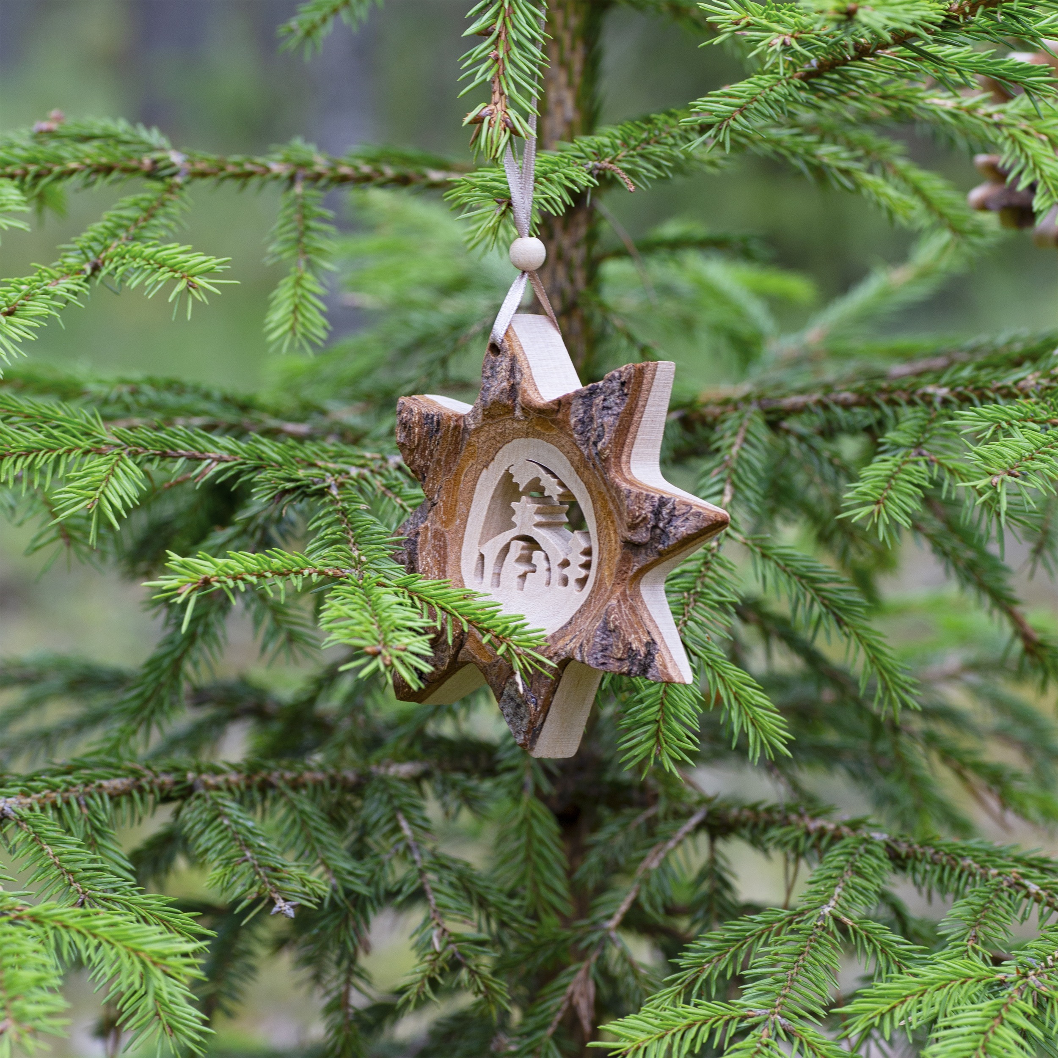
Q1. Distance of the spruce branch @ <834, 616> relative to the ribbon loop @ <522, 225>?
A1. 11.0 centimetres.

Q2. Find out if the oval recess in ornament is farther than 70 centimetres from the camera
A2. No.

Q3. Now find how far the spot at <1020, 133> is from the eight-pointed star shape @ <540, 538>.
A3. 14.1 centimetres.

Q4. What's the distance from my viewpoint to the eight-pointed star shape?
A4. 29.6 centimetres.

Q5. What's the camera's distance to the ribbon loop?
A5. 29.8 centimetres.

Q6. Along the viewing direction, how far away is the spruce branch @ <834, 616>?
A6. 32.0 centimetres.

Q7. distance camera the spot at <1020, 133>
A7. 31.8 centimetres.

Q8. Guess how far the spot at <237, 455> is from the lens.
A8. 30.9 centimetres.

